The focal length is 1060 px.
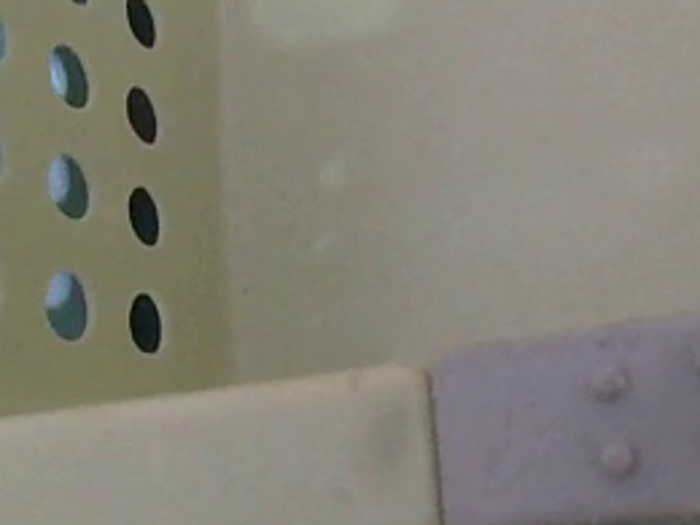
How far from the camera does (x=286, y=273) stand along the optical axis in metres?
0.16

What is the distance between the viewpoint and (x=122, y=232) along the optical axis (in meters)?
0.14

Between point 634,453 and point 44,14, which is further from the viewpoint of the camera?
point 44,14

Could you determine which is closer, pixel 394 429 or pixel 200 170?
pixel 394 429

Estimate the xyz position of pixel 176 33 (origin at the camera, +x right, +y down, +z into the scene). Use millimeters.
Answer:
(-26, -35, 164)

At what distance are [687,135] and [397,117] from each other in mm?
44

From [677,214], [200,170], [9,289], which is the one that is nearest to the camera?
[9,289]

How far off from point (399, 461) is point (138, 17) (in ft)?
0.36

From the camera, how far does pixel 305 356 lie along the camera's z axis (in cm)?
15.9

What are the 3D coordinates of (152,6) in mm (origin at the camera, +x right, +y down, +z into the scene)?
(-29, -38, 159)

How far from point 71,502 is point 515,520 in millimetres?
29

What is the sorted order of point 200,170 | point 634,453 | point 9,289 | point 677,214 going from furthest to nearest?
point 200,170, point 677,214, point 9,289, point 634,453

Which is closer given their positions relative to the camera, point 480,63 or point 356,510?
point 356,510

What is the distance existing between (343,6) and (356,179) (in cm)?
2.9

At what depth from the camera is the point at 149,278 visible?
14.8cm

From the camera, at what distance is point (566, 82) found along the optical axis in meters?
0.15

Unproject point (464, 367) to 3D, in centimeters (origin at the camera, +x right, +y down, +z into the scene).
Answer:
(0.7, 0.6, 6.4)

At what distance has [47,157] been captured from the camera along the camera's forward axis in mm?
132

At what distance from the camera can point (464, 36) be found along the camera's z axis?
6.25 inches

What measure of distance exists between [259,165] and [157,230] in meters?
0.02

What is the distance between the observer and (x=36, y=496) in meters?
0.07

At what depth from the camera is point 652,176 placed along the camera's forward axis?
145mm

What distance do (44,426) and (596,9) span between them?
0.353 feet
